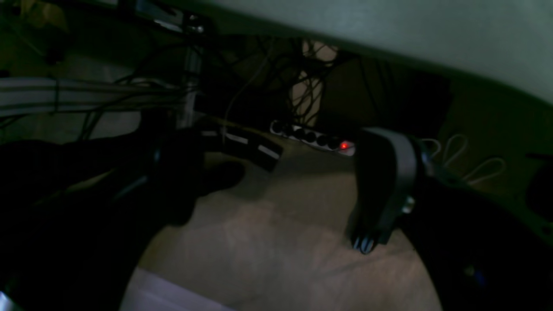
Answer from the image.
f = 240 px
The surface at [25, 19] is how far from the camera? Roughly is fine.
0.99 m
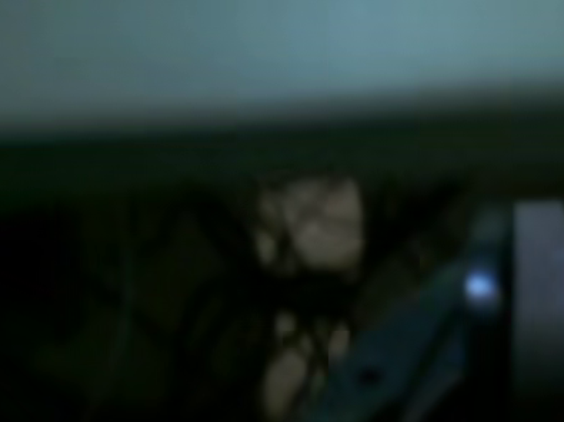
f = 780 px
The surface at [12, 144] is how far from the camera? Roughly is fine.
0.19 m
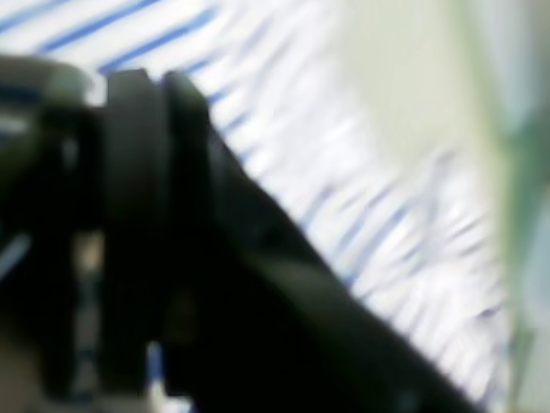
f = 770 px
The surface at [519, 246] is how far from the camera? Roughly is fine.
0.85 m
